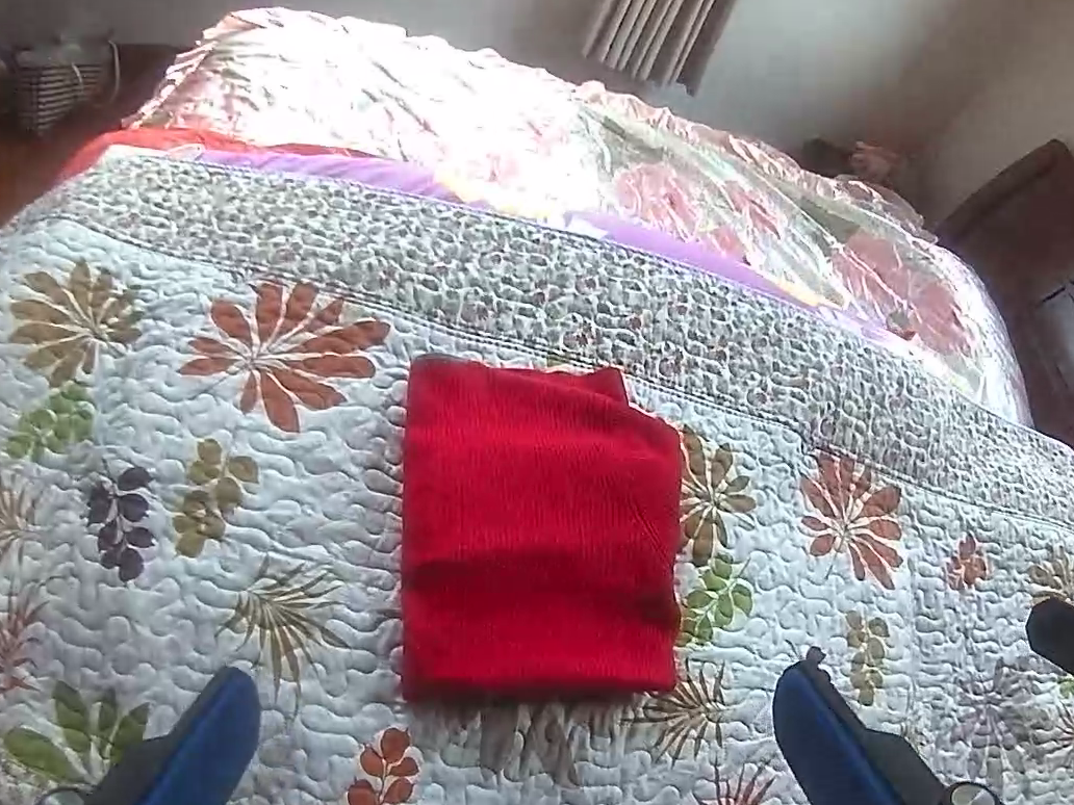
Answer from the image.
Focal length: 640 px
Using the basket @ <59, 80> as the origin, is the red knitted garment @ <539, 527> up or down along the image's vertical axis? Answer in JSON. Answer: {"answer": "down"}
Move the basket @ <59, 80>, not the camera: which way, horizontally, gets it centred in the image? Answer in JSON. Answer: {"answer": "right"}
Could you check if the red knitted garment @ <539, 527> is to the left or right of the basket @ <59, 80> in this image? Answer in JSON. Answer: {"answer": "right"}
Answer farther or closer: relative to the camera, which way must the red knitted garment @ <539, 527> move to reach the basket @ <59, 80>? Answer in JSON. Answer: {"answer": "farther"}
